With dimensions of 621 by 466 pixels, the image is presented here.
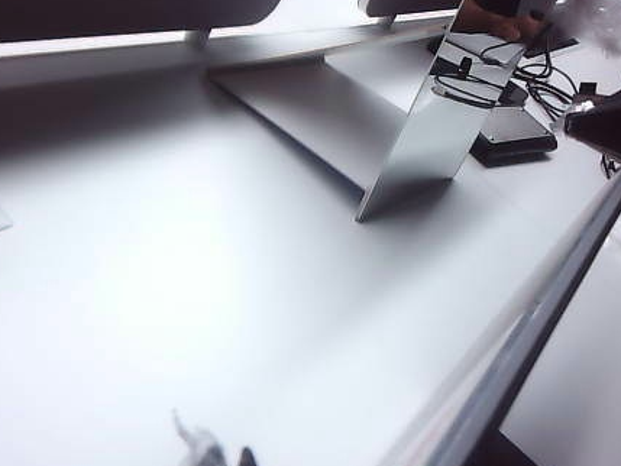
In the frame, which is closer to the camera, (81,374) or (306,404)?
(81,374)

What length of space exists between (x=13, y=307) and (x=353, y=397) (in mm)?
212

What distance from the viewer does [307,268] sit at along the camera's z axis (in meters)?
0.498

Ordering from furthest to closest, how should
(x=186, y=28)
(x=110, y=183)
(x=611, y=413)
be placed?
1. (x=186, y=28)
2. (x=611, y=413)
3. (x=110, y=183)

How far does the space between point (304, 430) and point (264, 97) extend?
354 millimetres

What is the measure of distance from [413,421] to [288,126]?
30.2 cm

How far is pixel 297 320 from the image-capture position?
45.3 centimetres

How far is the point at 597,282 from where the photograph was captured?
692 mm

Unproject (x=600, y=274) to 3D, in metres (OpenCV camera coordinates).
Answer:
(0.307, 0.043, 0.712)

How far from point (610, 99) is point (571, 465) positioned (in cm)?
26.5

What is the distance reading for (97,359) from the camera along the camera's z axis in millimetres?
358

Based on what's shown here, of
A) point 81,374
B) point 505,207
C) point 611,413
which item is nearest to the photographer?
point 81,374

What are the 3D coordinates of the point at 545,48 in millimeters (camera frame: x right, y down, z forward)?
(440, -347, 1241)

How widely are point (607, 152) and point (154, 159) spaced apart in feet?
1.043

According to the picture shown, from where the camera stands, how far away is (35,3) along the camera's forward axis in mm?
482

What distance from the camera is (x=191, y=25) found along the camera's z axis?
633 mm

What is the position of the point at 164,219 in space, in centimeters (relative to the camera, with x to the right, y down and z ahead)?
(-10.4, -1.0, 46.3)

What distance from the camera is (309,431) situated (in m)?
0.391

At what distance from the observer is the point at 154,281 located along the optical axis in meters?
0.417

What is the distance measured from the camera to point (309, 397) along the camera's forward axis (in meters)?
0.410

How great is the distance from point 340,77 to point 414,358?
39.1 cm

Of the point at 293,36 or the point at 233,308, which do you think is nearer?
the point at 233,308
